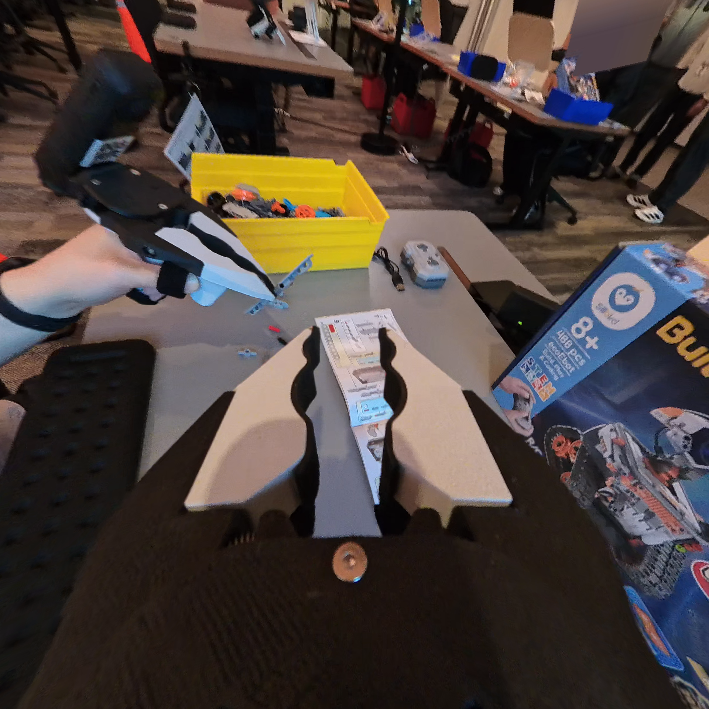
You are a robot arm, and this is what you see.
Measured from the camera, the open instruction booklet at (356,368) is 384mm away.
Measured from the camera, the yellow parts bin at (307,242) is 457mm away.
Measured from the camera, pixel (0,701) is 180mm away.
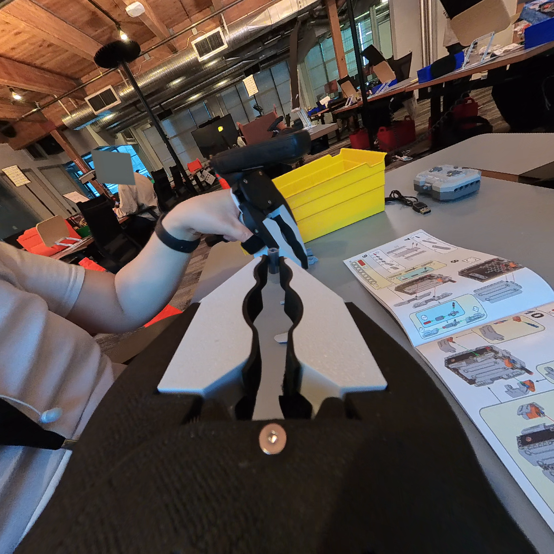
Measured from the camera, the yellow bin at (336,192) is 410mm away.
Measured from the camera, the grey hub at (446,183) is 371mm away.
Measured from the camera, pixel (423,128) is 3698mm away.
